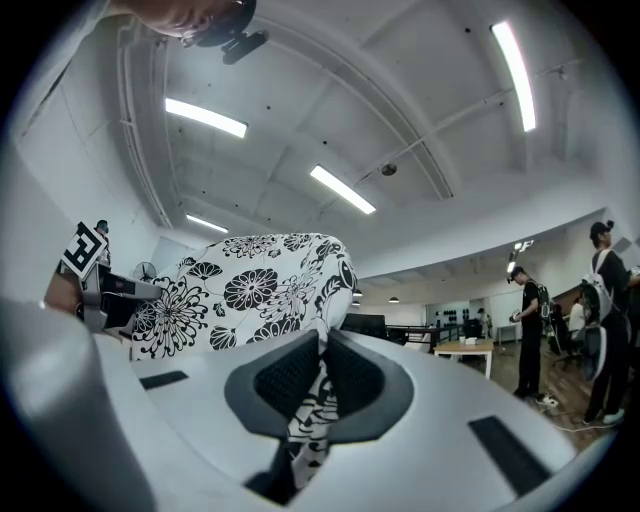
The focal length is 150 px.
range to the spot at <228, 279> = 21 centimetres.
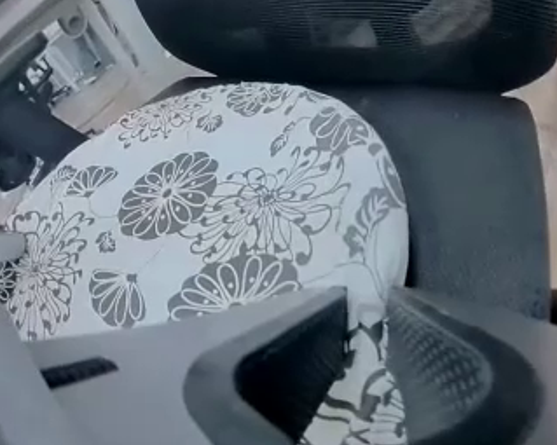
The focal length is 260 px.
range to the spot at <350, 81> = 20 centimetres.
